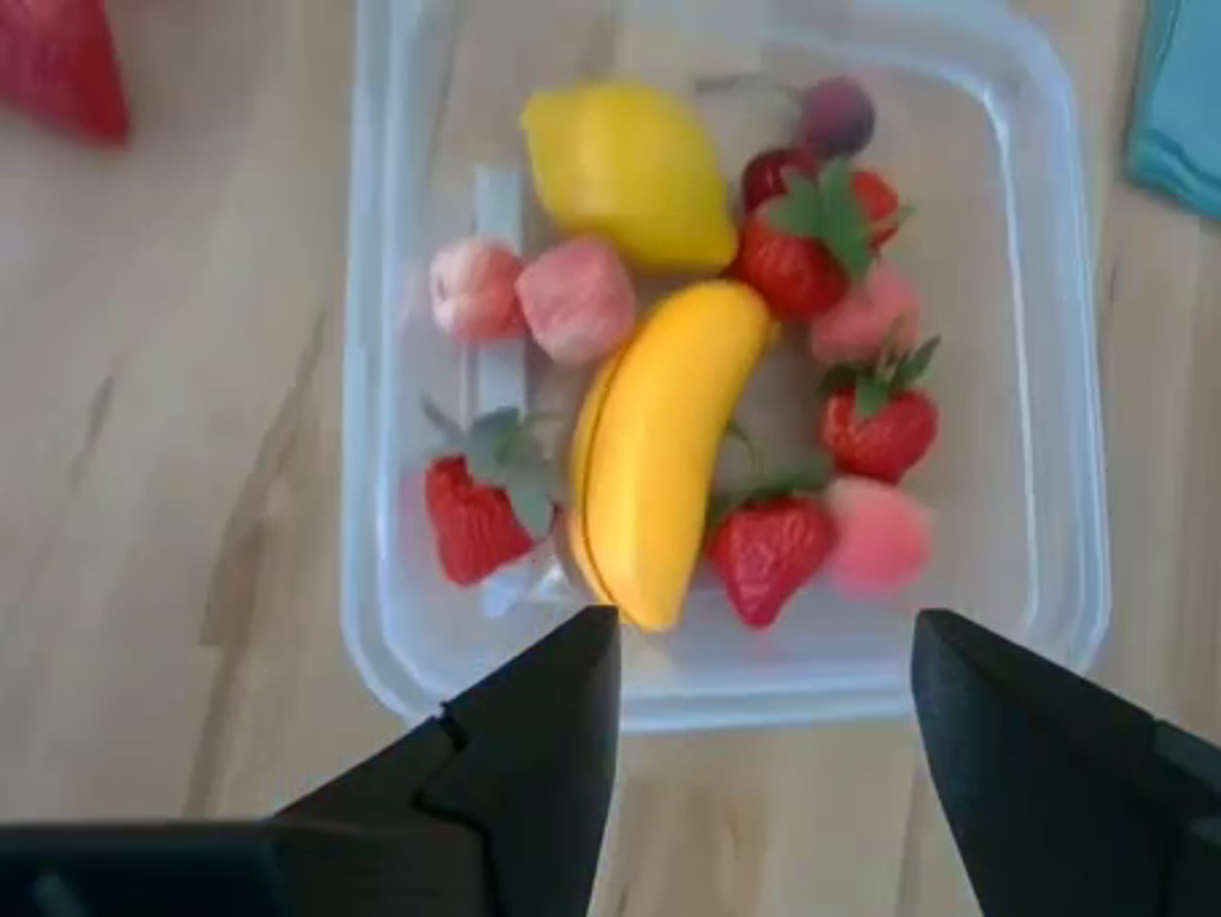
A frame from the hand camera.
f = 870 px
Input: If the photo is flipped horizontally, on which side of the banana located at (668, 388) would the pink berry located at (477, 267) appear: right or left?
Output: Right.
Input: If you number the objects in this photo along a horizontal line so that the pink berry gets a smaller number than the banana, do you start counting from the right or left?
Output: Left.
